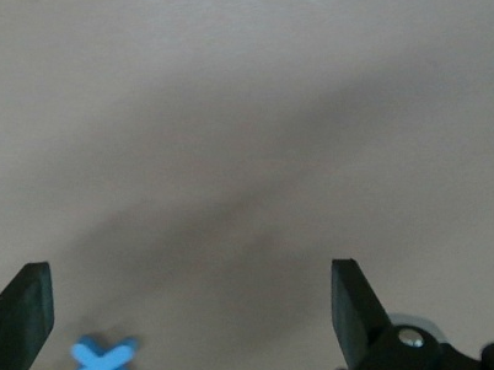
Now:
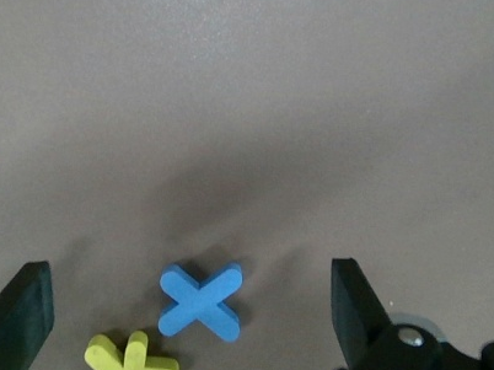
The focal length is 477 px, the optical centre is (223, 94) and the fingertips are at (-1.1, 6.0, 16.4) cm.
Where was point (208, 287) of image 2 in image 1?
[107, 356]
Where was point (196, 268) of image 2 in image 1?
[102, 339]
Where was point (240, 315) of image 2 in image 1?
out of view
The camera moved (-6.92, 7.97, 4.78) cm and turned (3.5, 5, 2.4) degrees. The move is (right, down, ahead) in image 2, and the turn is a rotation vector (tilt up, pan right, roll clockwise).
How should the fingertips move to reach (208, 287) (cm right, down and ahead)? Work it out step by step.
Match in image 1: (107, 356)
Lens distortion: small
Corrected for the turn = (107, 356) rotated by (-3.5, -5, -2.4) degrees = (69, 409)
Shift in x = 69 - 208 = -139 px
Pixels from centre = 69 - 223 = -154 px
Depth = (focal length · move right - pixels from centre · move ahead) / shift = (477 · (-6.92) - (-154) · 4.78) / (-139) = (-3300.84 - (-736.12)) / (-139) = -2564.72 / (-139) = 18.5 cm
Right of the camera = (x - centre x) · depth / focal length = (208 - 223) · 18.5 / 477 = -0.6 cm
Down from the camera = (y - centre y) · depth / focal length = (287 - 94) · 18.5 / 477 = 7.5 cm
From the fingertips = (right, down, depth) - fingertips = (-0.6, 7.5, 18.5) - (-1.1, 6.0, 16.4) = (0.5, 1.5, 2.1) cm
Between the fingers? no
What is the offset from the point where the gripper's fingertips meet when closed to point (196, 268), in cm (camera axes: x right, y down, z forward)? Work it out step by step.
Match in image 1: (102, 339)
Lens distortion: small
Corrected for the turn = (102, 339) rotated by (-3.5, -5, -2.4) degrees = (63, 390)
Shift in x = 63 - 196 = -133 px
Pixels from centre = 63 - 223 = -160 px
Depth = (focal length · move right - pixels from centre · move ahead) / shift = (477 · (-6.92) - (-160) · 4.78) / (-133) = (-3300.84 - (-764.8)) / (-133) = -2536.04 / (-133) = 19.1 cm
Right of the camera = (x - centre x) · depth / focal length = (196 - 223) · 19.1 / 477 = -1.1 cm
Down from the camera = (y - centre y) · depth / focal length = (268 - 94) · 19.1 / 477 = 7.0 cm
From the fingertips = (right, down, depth) - fingertips = (-1.1, 7.0, 19.1) - (-1.1, 6.0, 16.4) = (0.0, 1.0, 2.7) cm
Between the fingers? no
